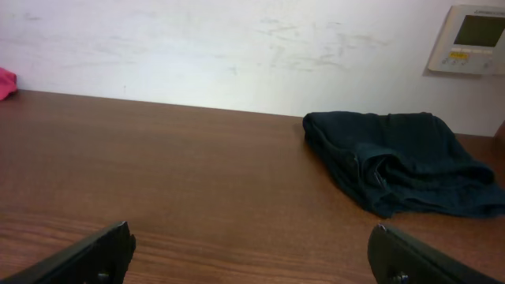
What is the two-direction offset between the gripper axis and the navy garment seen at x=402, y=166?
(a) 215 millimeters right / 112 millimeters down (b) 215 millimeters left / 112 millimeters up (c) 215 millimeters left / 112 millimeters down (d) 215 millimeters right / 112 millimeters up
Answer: (a) 215 millimeters right / 112 millimeters down
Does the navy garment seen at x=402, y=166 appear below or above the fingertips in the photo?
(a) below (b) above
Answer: (b) above
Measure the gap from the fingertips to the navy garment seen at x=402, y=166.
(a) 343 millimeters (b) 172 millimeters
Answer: (a) 343 millimeters
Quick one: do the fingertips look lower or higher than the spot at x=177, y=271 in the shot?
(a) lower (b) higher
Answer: (b) higher
